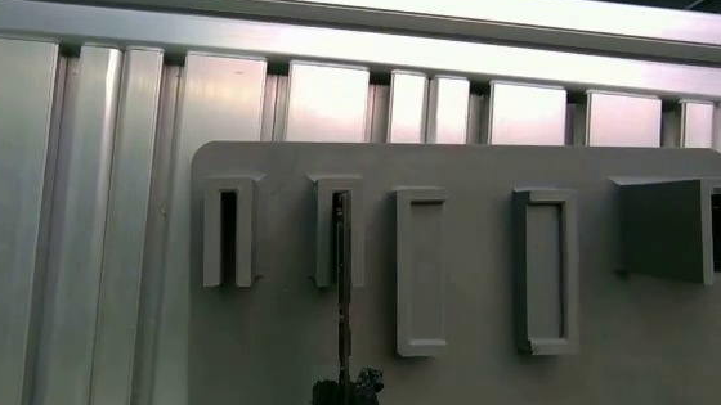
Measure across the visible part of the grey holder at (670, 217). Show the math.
Real span ≈ 3.2 cm
Edge pixels: (668, 180), (668, 278)
Span in the image = 278 - 180 = 98 px
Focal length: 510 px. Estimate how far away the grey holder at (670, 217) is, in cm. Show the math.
Depth = focal length · real span / span in the image = 510 · 3.2 / 98 = 16.7 cm
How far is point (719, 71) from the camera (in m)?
0.206
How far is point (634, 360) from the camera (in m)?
0.191
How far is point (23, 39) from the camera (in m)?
0.191
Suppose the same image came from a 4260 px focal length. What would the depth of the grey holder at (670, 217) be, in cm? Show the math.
Depth = focal length · real span / span in the image = 4260 · 3.2 / 98 = 139.1 cm
